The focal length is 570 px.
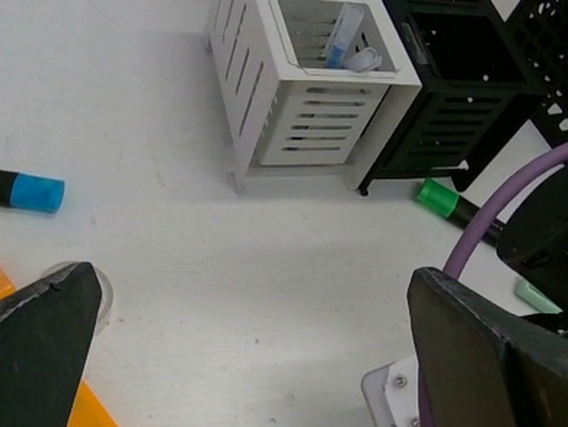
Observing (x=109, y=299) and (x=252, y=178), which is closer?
(x=109, y=299)

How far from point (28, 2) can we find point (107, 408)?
38.8 cm

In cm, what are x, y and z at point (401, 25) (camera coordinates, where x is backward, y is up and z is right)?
(-43.4, 14.2, 8.9)

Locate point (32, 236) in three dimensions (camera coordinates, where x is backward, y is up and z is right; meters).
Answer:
(-0.402, -0.017, -0.179)

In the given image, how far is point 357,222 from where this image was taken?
485mm

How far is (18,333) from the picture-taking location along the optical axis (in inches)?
4.12

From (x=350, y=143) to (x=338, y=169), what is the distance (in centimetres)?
4.3

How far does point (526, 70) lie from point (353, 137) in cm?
14.2

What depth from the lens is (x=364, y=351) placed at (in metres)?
0.420

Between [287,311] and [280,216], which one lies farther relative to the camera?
[280,216]

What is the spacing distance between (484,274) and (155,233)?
27.6cm

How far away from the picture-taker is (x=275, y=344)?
405mm

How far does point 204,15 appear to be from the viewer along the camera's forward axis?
0.584 meters

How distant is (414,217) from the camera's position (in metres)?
0.504

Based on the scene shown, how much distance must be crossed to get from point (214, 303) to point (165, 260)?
0.162ft

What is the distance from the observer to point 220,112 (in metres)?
0.514

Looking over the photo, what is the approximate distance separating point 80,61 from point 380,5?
0.869ft

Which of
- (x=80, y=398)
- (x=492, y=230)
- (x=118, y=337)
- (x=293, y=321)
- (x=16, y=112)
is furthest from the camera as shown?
(x=492, y=230)

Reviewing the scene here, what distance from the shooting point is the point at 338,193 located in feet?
1.633

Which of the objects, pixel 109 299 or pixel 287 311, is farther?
pixel 287 311

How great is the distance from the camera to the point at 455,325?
114 mm

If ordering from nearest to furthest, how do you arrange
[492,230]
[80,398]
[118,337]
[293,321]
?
[80,398]
[118,337]
[293,321]
[492,230]

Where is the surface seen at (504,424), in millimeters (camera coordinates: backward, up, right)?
(-89, -33, 34)
